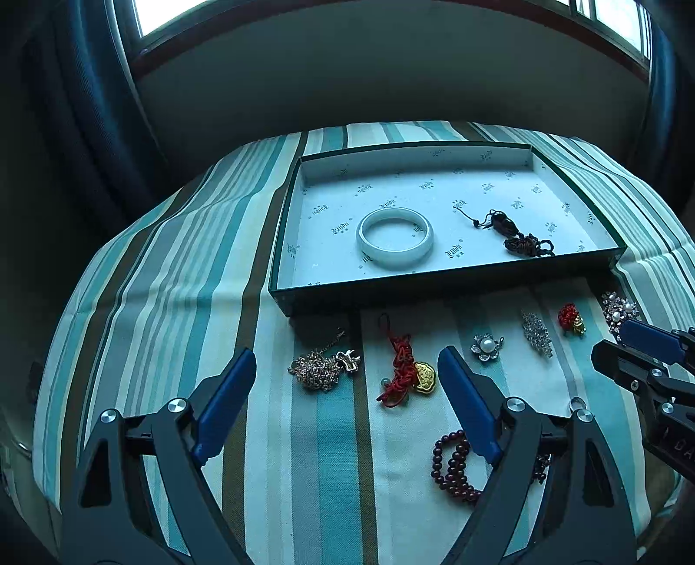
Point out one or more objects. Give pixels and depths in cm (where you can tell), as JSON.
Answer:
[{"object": "pearl flower", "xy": [488, 347], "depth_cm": 15.6}, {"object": "white bangle", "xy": [394, 237]}, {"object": "shallow green box", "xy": [435, 285], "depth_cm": 17.4}, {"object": "gold chain", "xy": [322, 367]}, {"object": "crystal brooch", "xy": [537, 334], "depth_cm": 15.2}]

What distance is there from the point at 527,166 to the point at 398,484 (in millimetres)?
405

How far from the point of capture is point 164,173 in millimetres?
667

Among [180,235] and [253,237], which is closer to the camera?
[253,237]

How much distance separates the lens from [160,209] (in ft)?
1.399

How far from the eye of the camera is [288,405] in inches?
6.23

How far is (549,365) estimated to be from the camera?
14.3 cm

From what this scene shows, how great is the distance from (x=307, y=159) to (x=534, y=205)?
0.280 m

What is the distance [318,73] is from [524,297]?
731 mm

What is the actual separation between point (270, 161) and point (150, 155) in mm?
514

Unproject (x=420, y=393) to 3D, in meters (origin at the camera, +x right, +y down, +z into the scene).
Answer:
(0.045, 0.070, 0.152)

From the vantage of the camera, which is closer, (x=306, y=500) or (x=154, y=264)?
(x=306, y=500)

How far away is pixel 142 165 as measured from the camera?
21.93 inches

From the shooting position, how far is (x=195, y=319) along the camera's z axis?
214mm

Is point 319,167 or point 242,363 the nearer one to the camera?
point 242,363

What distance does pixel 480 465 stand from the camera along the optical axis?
11.5cm

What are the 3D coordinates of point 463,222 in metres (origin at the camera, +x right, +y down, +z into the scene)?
(0.114, -0.057, 0.241)

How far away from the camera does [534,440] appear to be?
0.171 ft
